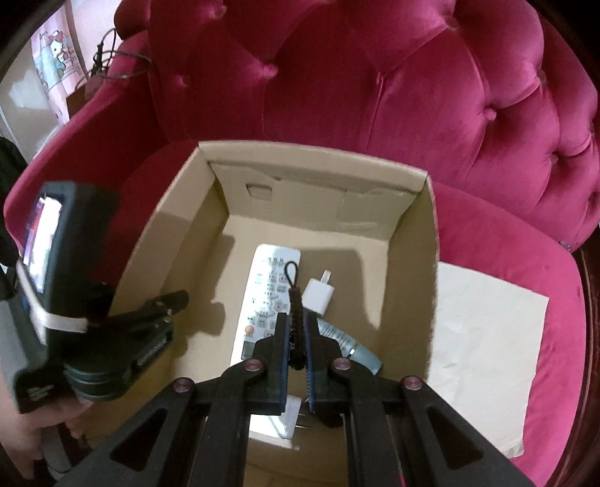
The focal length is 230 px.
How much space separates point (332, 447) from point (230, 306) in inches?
7.32

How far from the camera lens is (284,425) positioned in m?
0.164

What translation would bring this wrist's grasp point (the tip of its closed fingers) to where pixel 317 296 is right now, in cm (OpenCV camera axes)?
(1.9, -0.2, 8.5)

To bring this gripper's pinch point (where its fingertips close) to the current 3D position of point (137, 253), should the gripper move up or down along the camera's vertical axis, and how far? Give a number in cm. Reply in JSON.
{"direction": "up", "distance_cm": 4.1}

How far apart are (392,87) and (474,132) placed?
0.147m

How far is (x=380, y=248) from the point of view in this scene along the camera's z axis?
26.2 centimetres

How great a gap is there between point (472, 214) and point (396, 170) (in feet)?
0.741

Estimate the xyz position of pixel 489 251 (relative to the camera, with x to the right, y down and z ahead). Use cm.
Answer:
(28.1, -1.1, 25.0)

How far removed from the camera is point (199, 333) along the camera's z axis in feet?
0.749

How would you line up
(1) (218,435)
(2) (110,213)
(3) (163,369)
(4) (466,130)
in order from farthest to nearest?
(4) (466,130) → (3) (163,369) → (2) (110,213) → (1) (218,435)

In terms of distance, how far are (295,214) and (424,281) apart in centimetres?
16.1

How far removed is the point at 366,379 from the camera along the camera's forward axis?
0.069 m

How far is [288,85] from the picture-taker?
0.953 ft

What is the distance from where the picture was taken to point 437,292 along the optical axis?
0.396 ft

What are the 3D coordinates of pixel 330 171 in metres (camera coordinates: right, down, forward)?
(0.030, -0.076, 0.190)

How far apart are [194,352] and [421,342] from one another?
21.6 cm

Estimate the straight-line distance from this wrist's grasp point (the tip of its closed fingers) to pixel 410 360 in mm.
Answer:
81

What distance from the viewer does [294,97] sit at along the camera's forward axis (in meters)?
0.304

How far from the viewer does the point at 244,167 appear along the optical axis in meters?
0.211

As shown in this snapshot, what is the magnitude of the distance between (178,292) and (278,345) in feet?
0.473

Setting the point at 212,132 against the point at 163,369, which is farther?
the point at 212,132

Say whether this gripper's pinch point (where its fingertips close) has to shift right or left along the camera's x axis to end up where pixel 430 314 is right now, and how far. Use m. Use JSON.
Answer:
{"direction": "right", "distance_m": 0.080}

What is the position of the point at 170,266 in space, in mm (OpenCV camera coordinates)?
(-110, 6, 184)

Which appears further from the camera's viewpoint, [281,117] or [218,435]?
[281,117]

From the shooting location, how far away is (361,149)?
1.125 feet

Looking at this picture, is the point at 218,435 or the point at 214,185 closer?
the point at 218,435

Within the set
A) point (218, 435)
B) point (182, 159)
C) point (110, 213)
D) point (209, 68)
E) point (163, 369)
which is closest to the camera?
point (218, 435)
